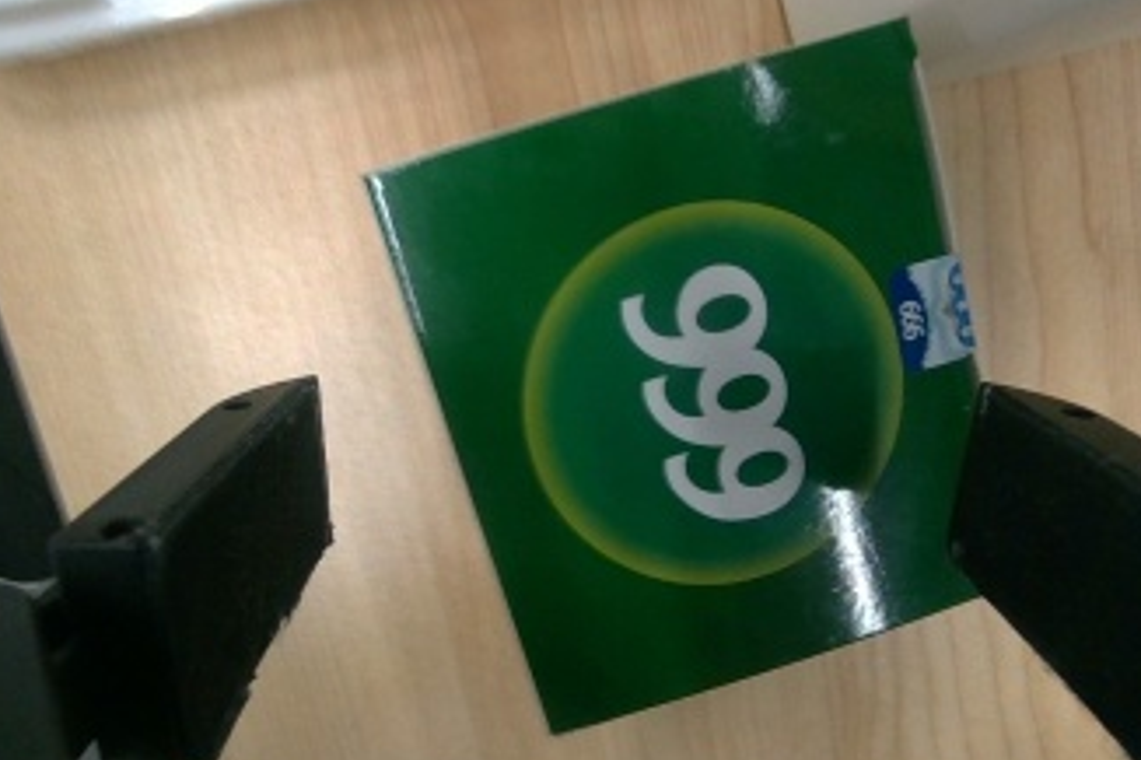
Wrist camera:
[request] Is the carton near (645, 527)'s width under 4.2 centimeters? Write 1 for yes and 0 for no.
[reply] 0
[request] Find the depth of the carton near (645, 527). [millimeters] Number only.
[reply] 109
